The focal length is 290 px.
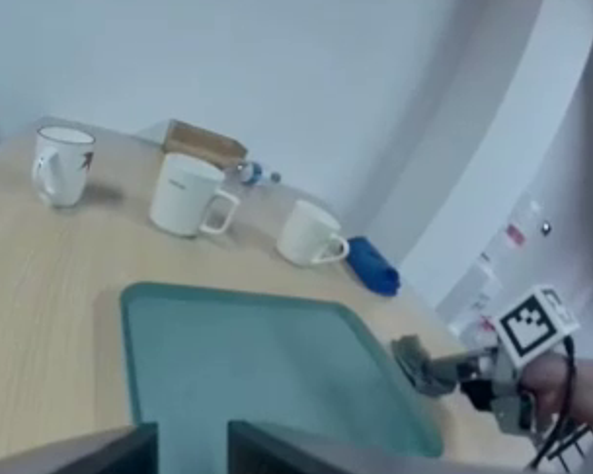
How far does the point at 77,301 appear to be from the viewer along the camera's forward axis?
0.207 meters

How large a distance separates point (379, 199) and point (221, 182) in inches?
40.55

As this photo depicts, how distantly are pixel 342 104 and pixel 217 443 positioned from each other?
1.083 m

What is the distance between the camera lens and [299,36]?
34.56 inches

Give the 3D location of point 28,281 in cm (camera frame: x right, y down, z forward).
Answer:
(-23.6, 3.5, 18.8)

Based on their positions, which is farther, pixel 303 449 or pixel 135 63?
pixel 135 63

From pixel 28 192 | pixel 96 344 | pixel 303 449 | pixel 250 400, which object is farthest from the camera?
pixel 28 192

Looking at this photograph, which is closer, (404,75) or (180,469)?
(180,469)

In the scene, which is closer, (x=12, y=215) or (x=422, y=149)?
(x=12, y=215)

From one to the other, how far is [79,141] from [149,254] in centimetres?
18.2

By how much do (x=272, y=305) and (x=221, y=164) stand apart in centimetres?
55.7

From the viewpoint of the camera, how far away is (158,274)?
0.309 metres

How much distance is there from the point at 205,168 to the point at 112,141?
44.4cm

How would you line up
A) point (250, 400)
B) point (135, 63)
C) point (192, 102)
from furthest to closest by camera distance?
point (192, 102) > point (135, 63) > point (250, 400)

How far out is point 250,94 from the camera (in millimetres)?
898

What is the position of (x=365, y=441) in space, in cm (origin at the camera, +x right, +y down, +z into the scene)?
(8.4, 19.7, 26.9)

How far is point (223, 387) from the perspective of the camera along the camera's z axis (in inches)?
8.92

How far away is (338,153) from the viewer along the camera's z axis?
113.5 cm

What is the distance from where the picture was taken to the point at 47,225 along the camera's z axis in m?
0.266

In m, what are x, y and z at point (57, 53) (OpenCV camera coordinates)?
(-0.584, -0.548, 0.574)

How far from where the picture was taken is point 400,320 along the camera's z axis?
0.572 m

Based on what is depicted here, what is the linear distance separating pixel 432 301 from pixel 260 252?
4.022ft

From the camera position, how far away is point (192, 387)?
208mm
